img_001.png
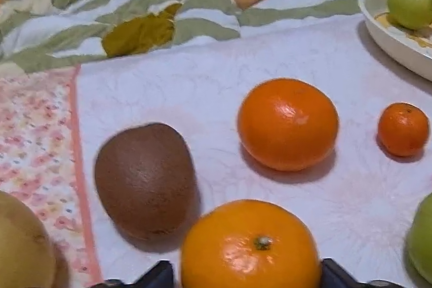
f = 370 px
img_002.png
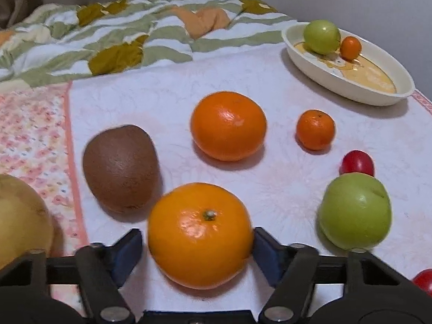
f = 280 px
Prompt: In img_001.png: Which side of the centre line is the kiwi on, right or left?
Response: left

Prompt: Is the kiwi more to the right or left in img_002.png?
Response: left

